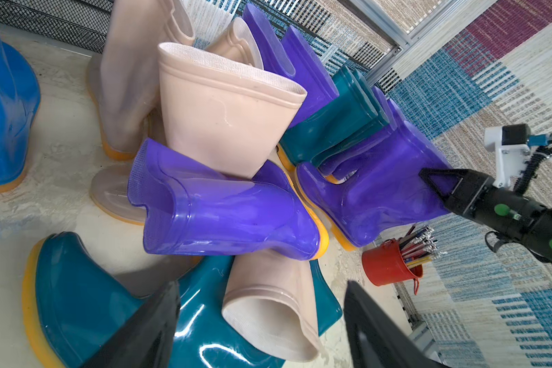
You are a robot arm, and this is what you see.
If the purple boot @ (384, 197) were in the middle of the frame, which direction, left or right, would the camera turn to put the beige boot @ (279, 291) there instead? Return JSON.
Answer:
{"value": "left"}
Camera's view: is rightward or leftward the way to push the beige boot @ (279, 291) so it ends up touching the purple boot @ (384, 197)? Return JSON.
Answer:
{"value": "rightward"}
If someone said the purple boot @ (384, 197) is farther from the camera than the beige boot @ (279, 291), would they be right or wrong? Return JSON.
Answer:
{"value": "right"}
